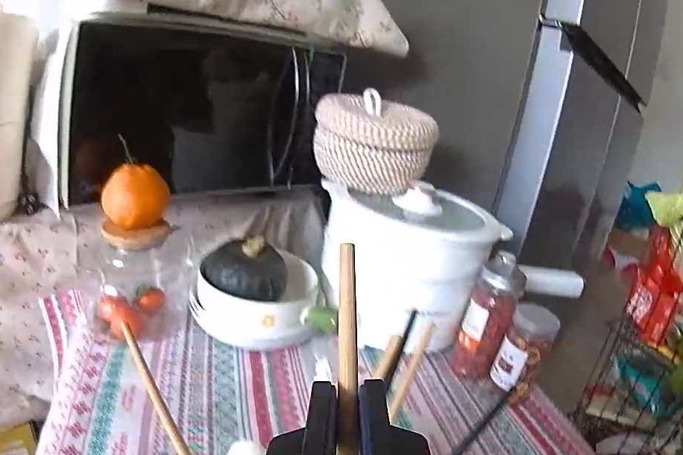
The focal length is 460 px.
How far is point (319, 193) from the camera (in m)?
0.895
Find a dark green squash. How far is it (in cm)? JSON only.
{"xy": [244, 267], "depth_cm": 52.4}
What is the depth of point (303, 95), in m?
0.697
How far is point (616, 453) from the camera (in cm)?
59.2
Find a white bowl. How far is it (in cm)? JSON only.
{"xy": [252, 317], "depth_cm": 50.8}
